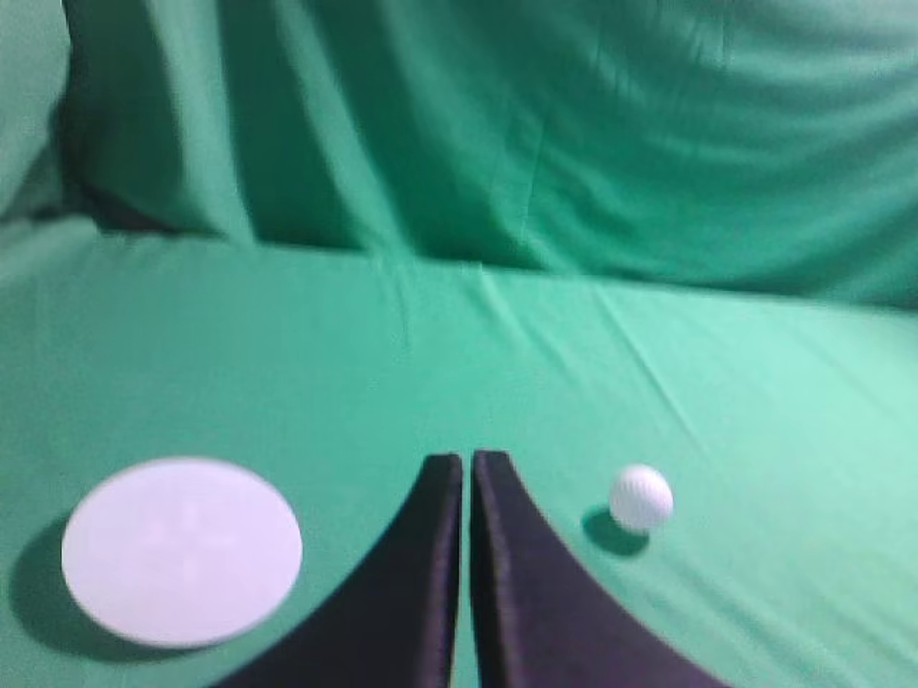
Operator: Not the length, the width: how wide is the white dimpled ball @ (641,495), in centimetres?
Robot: 3.8 centimetres
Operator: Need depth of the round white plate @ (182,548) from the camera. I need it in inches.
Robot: 14.8 inches
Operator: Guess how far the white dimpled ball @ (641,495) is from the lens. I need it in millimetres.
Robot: 438 millimetres
